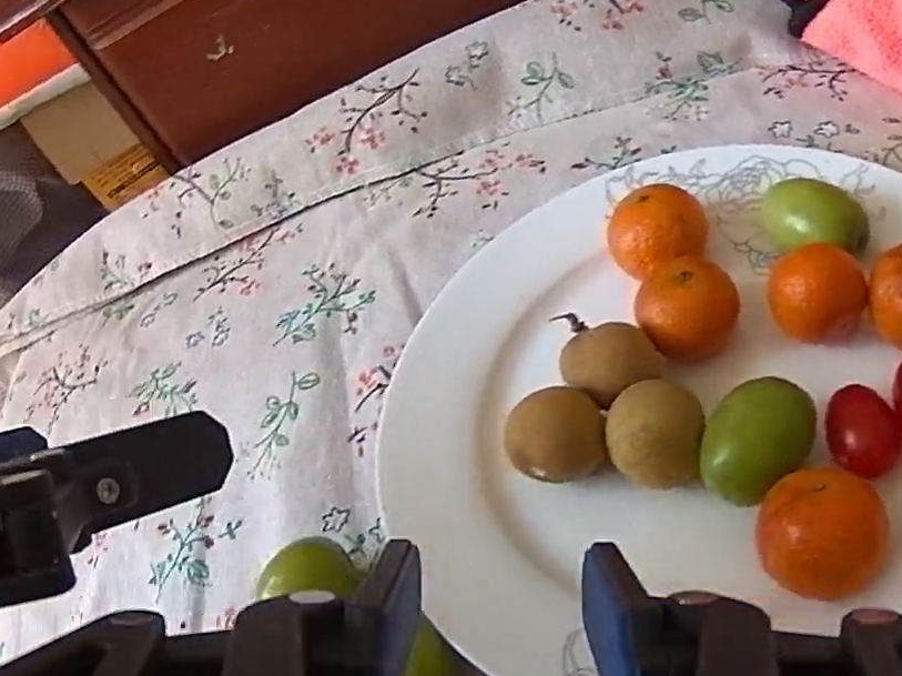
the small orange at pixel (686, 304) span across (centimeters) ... 3.0
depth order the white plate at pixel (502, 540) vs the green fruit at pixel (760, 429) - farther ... white plate
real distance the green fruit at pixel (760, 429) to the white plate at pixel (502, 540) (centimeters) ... 7.8
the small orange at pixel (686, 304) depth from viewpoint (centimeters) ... 23.3
